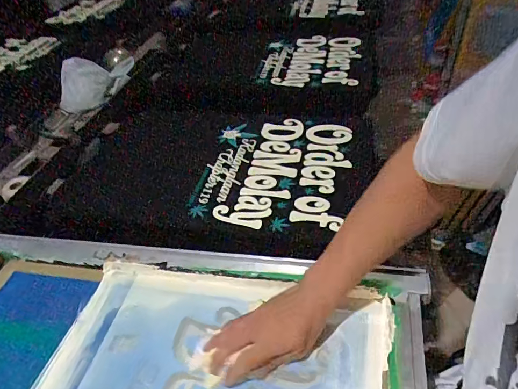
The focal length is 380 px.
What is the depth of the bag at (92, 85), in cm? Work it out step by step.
Endpoints: (60, 78), (130, 78)
True size ≈ 20.2 cm
Apparent size = 130 - 60 = 70 px
Depth = focal length * true size / apparent size = 380 * 20.2 / 70 = 109.7 cm
